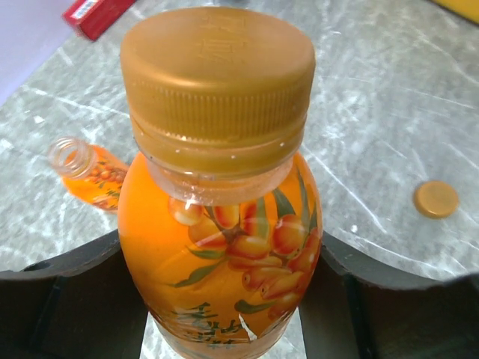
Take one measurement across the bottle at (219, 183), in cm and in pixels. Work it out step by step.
True size ≈ 5.4 cm
Edges: (124, 183), (314, 183)
Size in the image = 314 - 124 = 190 px
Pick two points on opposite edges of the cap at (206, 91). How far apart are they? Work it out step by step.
True size ≈ 3.5 cm
Edges: (126, 91), (310, 91)
Size in the image = 310 - 126 = 184 px
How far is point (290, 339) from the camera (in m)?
0.29
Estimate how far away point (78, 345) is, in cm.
7.3
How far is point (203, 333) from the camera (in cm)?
8.7
